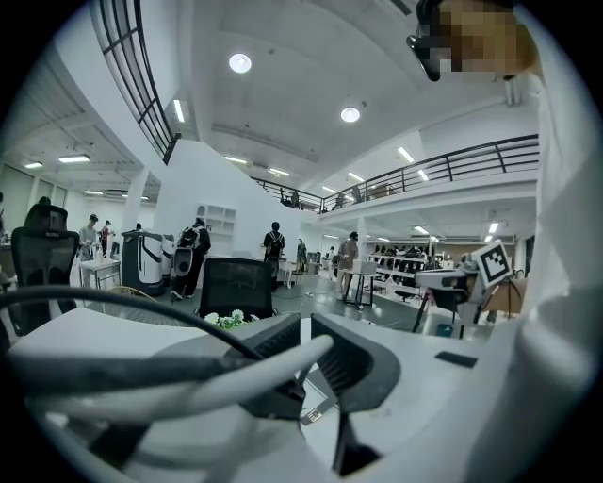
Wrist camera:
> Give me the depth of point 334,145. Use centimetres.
548.6 cm
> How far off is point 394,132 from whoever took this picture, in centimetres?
341.8 cm
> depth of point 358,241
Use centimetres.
420.8 cm
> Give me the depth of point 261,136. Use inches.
214.4 in
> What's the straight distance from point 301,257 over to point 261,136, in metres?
5.884 m
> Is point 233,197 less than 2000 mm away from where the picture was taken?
no
